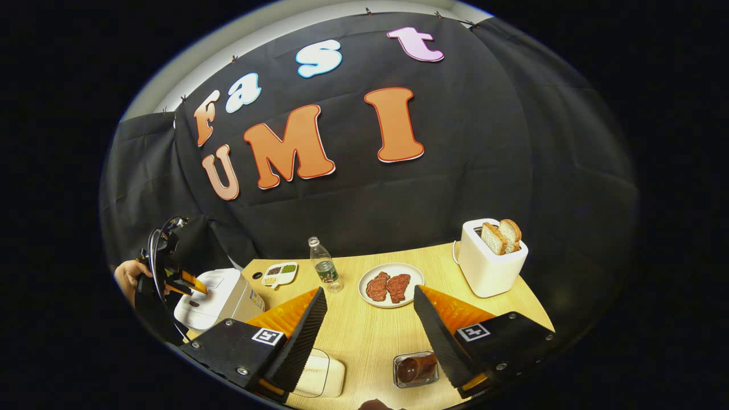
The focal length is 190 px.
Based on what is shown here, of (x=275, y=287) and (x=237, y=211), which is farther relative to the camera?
(x=237, y=211)

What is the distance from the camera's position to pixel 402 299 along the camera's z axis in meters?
0.44

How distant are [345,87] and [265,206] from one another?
66.9 cm

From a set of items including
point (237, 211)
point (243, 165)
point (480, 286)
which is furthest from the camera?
point (237, 211)

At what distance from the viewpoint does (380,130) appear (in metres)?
0.59

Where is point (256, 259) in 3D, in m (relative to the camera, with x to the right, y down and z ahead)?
(-0.625, 0.336, 0.871)

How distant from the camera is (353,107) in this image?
559 mm

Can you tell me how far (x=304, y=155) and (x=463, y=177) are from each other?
0.62 metres

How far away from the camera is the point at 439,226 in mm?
704

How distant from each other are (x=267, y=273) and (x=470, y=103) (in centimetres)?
116.5

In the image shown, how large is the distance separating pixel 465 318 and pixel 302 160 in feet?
2.32

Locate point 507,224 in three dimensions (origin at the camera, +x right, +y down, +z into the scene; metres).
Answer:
(0.350, 0.044, 0.349)

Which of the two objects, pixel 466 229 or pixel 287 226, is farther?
pixel 287 226

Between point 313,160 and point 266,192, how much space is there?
28.7 centimetres

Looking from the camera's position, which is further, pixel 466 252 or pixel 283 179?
pixel 283 179

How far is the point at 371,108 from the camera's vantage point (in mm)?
556

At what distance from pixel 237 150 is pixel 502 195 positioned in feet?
3.91

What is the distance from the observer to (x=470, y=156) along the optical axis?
581mm

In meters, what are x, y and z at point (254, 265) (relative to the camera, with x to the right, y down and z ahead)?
(-0.591, 0.349, 0.803)

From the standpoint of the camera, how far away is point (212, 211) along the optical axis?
0.79 meters

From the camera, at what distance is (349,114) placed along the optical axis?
0.57 metres

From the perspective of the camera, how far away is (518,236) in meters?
0.30

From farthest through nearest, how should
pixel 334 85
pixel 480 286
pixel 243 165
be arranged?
pixel 243 165
pixel 334 85
pixel 480 286
